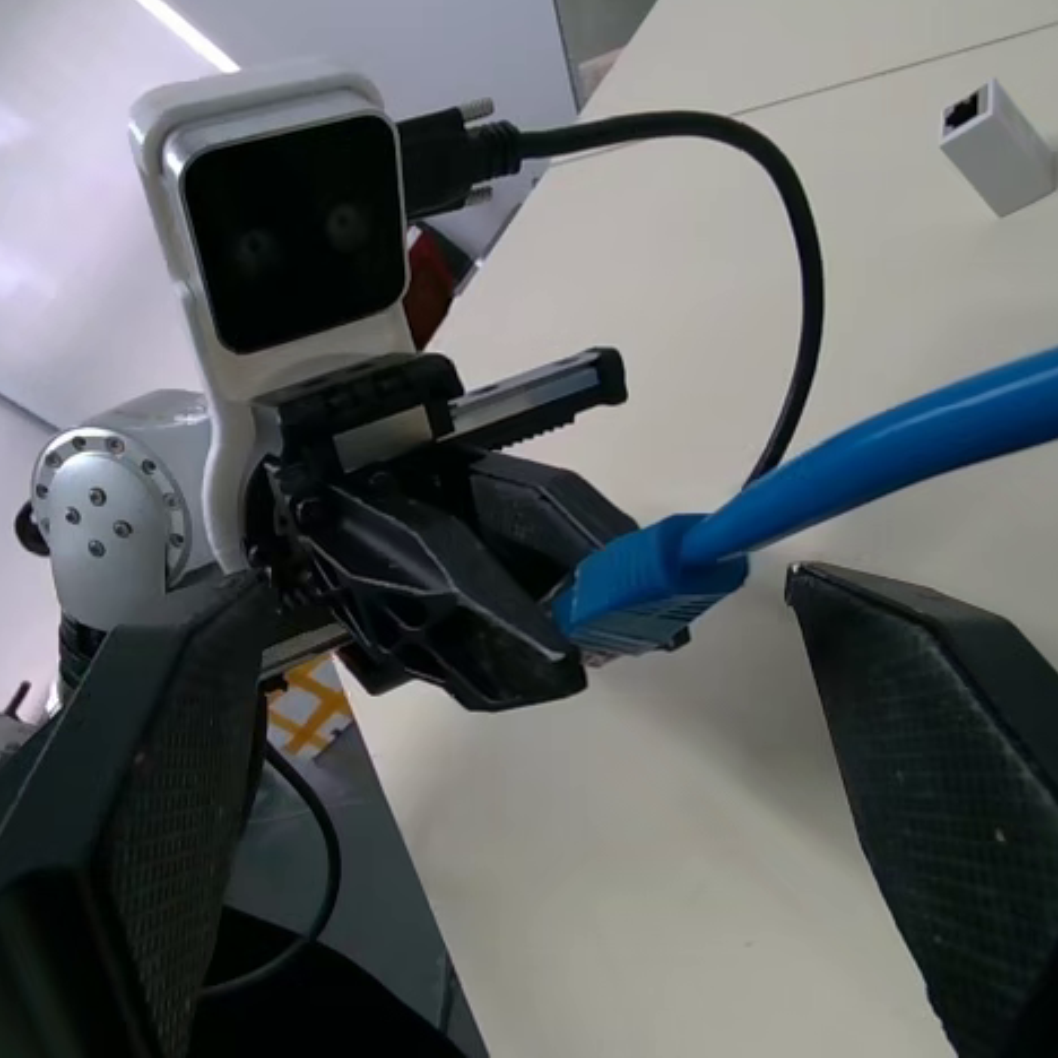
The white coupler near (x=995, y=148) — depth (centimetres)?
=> 26
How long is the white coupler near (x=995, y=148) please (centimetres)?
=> 4
